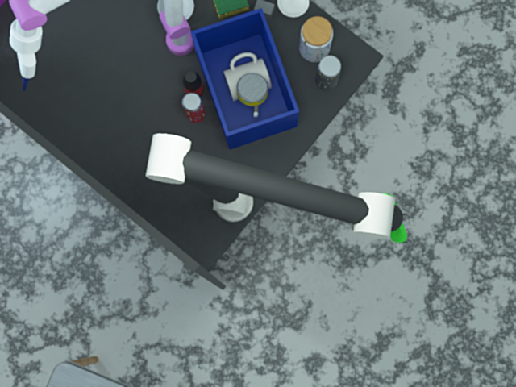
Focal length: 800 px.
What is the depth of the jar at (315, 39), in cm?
221.3
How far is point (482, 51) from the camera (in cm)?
316.2
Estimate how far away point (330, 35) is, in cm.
215.1
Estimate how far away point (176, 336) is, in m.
3.00
